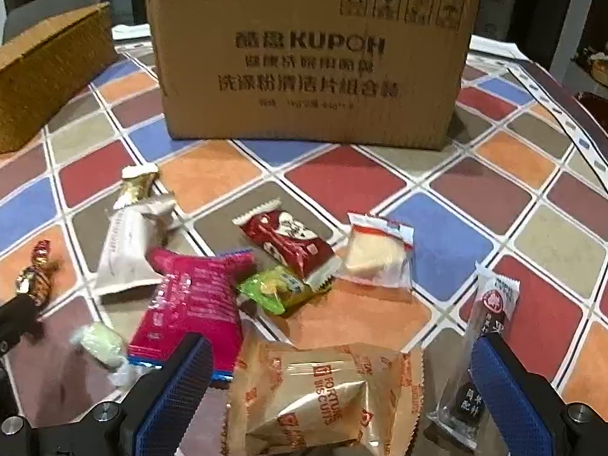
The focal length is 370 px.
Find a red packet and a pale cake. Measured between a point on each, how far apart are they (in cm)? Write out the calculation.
Red packet: pixel (292, 243), depth ≈ 19.4 cm
Pale cake: pixel (376, 258), depth ≈ 20.3 cm
Difference in the image plane ≈ 4.6 cm
Depth difference = 20.3 − 19.4 = 0.9 cm
Total distance = √(difference in the image plane² + depth difference²) = √(4.6² + 0.9²) = 4.7 cm
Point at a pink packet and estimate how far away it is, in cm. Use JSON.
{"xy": [193, 303], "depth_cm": 15.6}
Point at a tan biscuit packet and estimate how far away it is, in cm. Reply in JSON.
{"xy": [325, 402], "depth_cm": 12.0}
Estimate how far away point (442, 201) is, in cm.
25.9
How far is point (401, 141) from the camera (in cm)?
29.4
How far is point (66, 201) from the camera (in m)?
0.229
